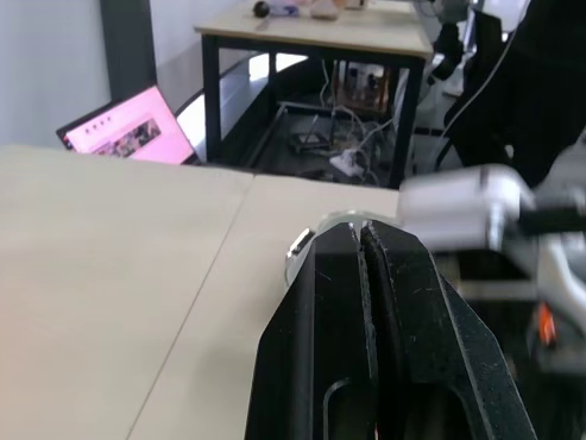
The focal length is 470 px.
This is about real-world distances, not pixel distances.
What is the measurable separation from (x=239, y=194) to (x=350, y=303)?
578mm

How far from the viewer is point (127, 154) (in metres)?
0.97

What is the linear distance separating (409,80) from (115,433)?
1.36 meters

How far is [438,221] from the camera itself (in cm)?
15.3

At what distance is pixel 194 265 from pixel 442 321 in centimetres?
45.9

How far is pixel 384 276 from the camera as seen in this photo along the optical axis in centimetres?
7.2

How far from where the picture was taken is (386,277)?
0.234ft

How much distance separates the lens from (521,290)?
17.2 centimetres

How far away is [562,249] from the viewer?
6.65 inches

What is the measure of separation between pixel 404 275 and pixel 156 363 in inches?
14.56

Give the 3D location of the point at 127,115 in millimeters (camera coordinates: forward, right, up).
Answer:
(992, -346, 220)

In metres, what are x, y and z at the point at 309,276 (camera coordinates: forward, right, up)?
(0.073, 0.003, -0.009)

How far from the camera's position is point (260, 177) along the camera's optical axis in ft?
2.23

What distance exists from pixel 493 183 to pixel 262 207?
1.575 feet

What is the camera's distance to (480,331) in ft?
0.21

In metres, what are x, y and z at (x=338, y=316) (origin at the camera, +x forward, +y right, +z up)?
(0.065, 0.006, -0.013)

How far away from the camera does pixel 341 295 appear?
69 millimetres

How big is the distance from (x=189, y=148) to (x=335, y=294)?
3.661ft
